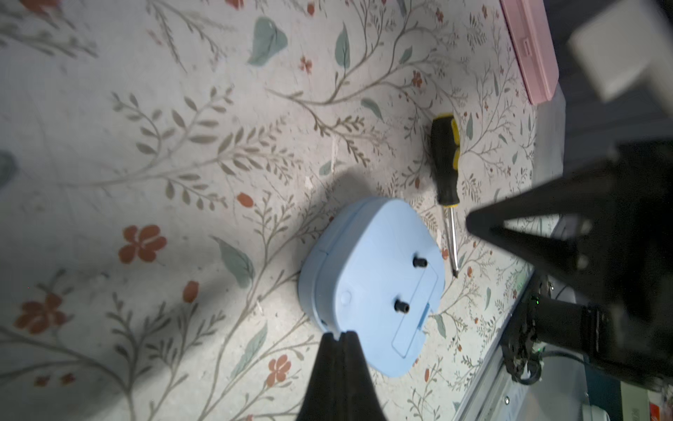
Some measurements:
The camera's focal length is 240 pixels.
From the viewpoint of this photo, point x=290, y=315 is 14 cm away.
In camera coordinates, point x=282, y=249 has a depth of 14 cm.
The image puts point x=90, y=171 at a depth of 9 cm.
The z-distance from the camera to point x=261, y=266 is 13 cm.
